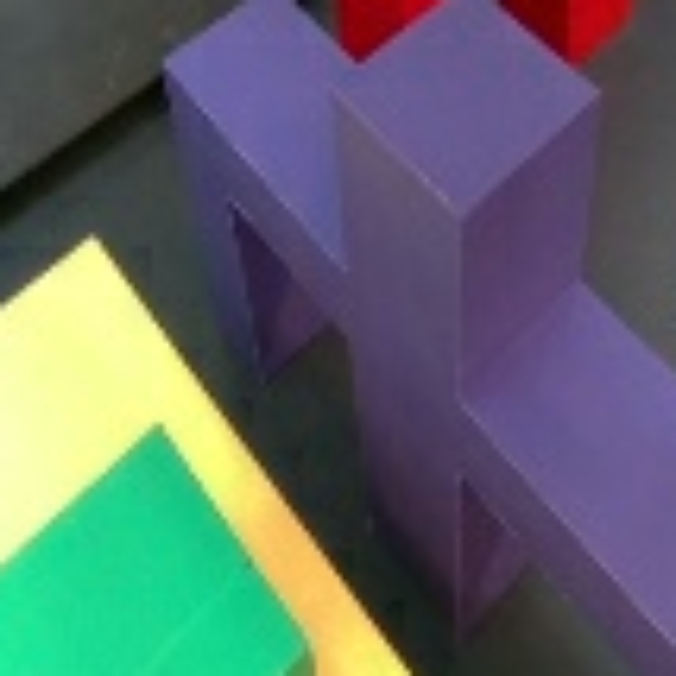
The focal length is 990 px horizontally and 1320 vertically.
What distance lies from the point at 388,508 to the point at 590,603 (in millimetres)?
68

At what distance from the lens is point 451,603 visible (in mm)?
210

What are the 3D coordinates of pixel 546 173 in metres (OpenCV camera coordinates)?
(0.032, -0.019, 0.149)

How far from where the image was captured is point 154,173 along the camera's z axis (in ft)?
0.967

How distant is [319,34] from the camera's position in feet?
0.699

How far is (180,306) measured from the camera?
0.886 feet

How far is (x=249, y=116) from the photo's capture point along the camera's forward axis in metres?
0.203

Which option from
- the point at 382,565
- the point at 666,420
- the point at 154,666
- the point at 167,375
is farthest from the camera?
the point at 382,565

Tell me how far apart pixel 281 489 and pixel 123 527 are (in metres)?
0.100

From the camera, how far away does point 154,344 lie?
19.3 cm

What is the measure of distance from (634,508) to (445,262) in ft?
0.137

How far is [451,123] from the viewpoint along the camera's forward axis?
0.148 m

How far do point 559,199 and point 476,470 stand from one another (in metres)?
0.039

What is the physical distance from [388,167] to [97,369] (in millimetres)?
72

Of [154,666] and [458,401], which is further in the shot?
[458,401]

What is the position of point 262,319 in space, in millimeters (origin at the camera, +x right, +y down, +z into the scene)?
(-18, -4, 241)

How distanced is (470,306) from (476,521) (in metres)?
0.053

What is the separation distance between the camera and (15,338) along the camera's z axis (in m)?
0.198

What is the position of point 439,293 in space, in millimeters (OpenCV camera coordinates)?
(16, -5, 154)

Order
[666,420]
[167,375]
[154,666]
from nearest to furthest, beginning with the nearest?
[154,666] < [666,420] < [167,375]

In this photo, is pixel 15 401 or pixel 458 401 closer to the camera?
pixel 458 401

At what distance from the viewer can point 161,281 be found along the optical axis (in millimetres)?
275

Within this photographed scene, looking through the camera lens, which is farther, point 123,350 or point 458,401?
point 123,350
